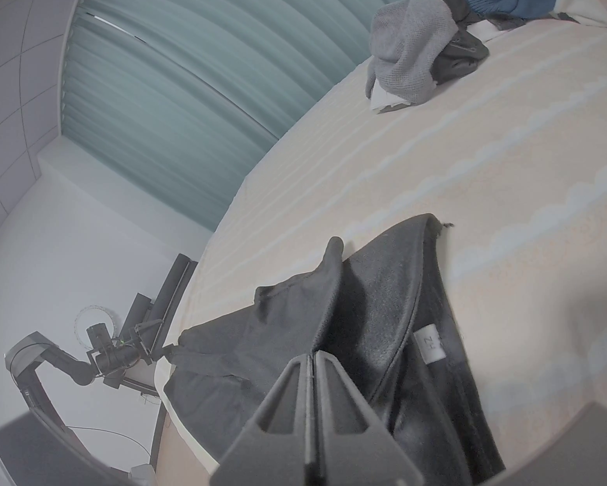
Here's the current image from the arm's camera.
Of the two, the point at (158,160) and the point at (445,249), which one is farther back?
the point at (158,160)

Calculate the distance from the point at (445,249) to the point at (158,160).
2.415 m

whether the point at (261,273) is farther from the viewer than the point at (355,74)
Yes or no?
no

Which is at less depth: the point at (147,378) or the point at (207,276)?
the point at (207,276)

What is the direct line distance between the point at (147,378) and the point at (246,164)?
2.501 m

I want to know how far the point at (355,74) is from the point at (261,273).
0.962 m

